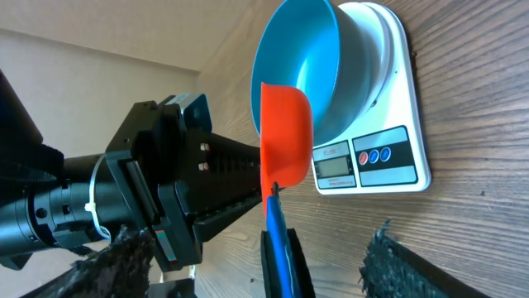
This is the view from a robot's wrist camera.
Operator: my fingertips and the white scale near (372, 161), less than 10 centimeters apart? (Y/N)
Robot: N
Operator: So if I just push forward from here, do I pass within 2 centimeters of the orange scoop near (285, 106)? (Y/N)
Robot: N
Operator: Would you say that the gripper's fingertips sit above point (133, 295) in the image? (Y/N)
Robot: Y
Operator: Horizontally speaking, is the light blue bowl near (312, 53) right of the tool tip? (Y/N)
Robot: Y
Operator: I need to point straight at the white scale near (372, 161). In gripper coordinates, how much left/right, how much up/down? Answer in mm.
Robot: 116 millimeters to the right; 61 millimeters down
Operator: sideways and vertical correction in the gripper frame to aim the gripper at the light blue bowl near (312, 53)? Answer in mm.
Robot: 62 millimeters to the right; 39 millimeters up
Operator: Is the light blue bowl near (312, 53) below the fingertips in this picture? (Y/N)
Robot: N
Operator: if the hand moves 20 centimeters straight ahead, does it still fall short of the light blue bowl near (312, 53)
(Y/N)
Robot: Y
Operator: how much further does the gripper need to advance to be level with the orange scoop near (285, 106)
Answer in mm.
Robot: 63 millimeters
